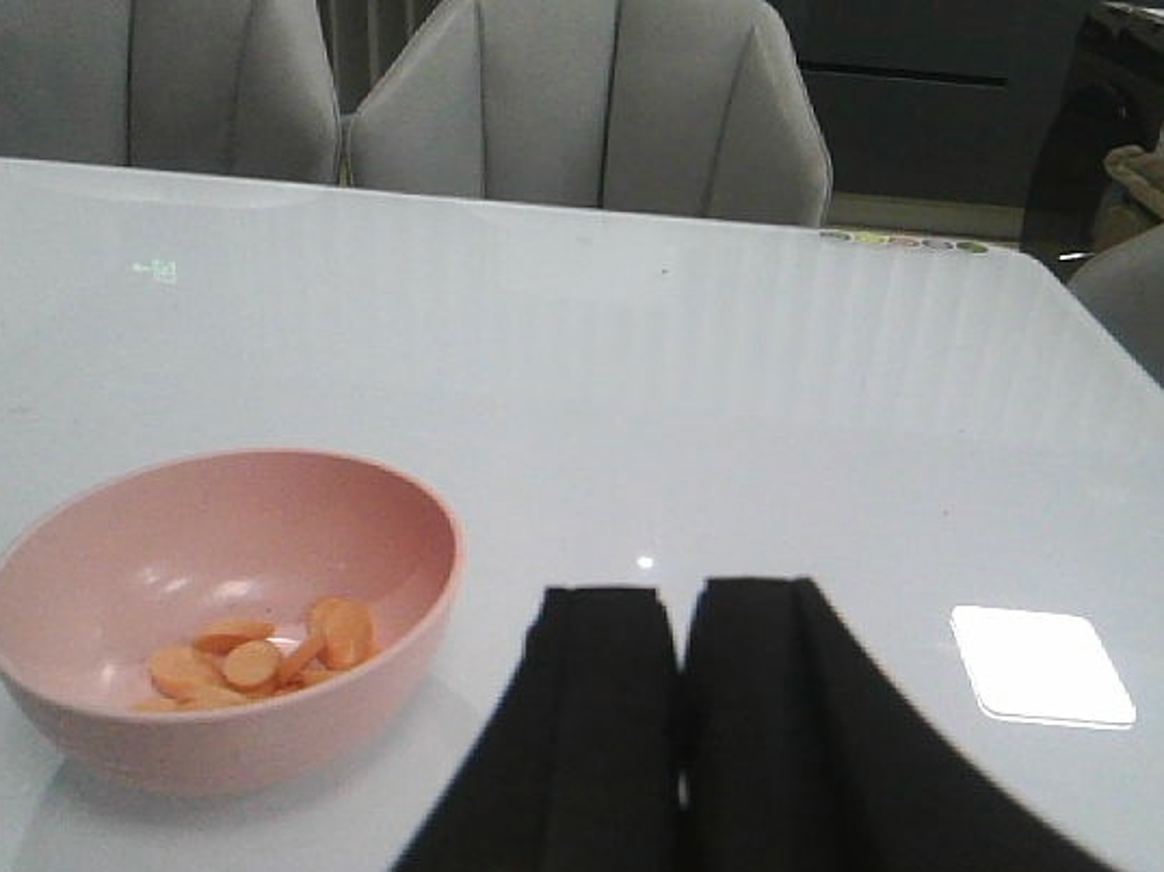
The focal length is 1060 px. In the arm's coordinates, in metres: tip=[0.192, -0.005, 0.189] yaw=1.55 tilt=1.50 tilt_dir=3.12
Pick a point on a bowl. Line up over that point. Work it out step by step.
Bowl: pixel (174, 548)
Spot straight below the gripper: (683, 665)
Offset right in the picture ≈ -0.159 m
Offset up in the picture ≈ 0.208 m
Picture right, in the arm's axes = (cos(yaw), sin(yaw)) = (cos(1.55), sin(1.55)) = (0.021, 1.000)
Picture up, in the arm's axes = (-sin(yaw), cos(yaw)) = (-1.000, 0.021)
Move = offset right × picture right + offset up × picture up = -0.159 × (0.021, 1.000) + 0.208 × (-1.000, 0.021) = (-0.211, -0.155) m
Goal = tip + move = (0.192, -0.005) + (-0.211, -0.155) = (-0.019, -0.160) m
Length of the move = √((-0.211)² + (-0.155)²) = 0.262 m
Lined up before the move (within 0.02 m)? 0.262 ≥ 0.02, so no
